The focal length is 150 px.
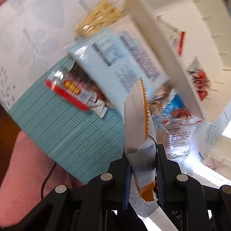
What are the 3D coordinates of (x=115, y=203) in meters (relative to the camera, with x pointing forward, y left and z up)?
(0.067, 0.002, -0.045)

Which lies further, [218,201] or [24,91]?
[24,91]

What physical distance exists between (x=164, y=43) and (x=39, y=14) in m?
0.251

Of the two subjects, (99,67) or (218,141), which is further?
(218,141)

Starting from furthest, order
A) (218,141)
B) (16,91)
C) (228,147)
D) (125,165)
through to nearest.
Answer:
1. (218,141)
2. (228,147)
3. (16,91)
4. (125,165)

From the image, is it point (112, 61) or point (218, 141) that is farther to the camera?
point (218, 141)

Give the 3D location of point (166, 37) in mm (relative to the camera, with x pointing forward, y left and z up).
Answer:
(211, -80, 130)

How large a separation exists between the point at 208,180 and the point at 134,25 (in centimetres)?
45.1

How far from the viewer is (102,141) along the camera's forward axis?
12.06 inches

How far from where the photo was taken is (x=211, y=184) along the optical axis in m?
0.330

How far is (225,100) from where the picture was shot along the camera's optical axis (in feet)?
0.942

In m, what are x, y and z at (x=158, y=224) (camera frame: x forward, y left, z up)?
(0.360, -0.115, -0.343)

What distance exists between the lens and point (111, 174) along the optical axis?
8.2 cm

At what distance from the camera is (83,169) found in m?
0.305

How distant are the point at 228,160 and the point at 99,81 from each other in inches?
16.49

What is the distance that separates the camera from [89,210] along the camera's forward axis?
0.182 ft

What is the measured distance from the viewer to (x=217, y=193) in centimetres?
5.8

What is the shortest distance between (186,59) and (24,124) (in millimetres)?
395

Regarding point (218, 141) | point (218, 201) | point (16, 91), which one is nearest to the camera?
point (218, 201)

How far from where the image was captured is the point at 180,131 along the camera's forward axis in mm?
306

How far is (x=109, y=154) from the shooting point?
1.036 feet

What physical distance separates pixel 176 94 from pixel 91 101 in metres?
0.186

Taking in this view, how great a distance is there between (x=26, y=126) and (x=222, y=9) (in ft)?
1.754
